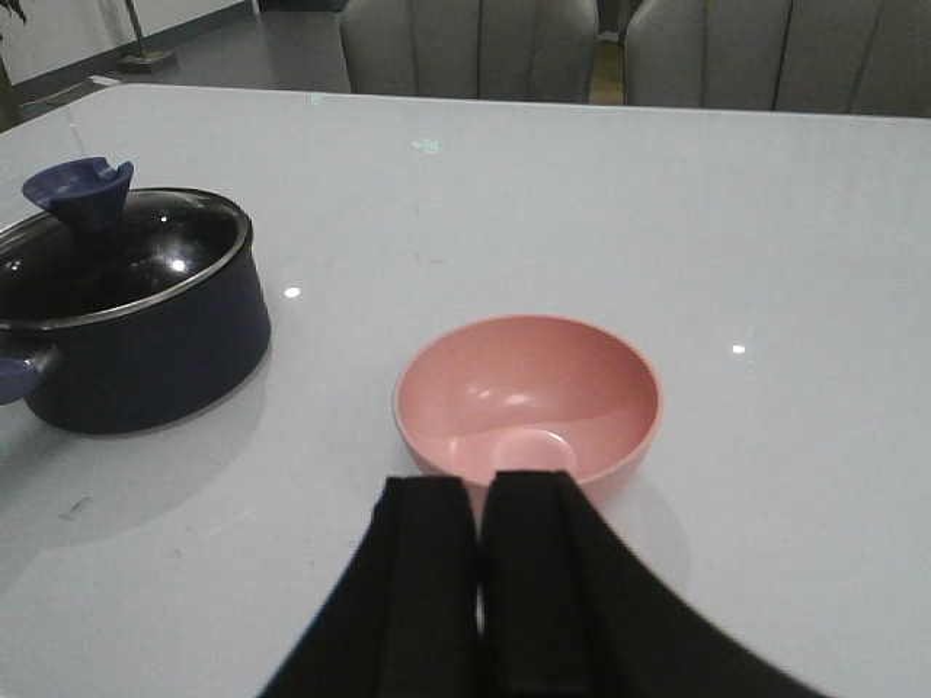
The forward offset of the pink bowl at x=512, y=391 from the gripper's fingertips along the tool axis is 28 centimeters.
The z-distance from the camera to the pot at x=134, y=319 is 39 centimeters.
Along where the gripper points, the separation between its tips and the lid at x=66, y=277 is 30 centimeters.
In the left-right direction, the lid at x=66, y=277 is displaced from the claw by 23 centimeters to the left.
Taken left-right from the claw, the pot at x=134, y=319 is located 18 centimeters to the left.
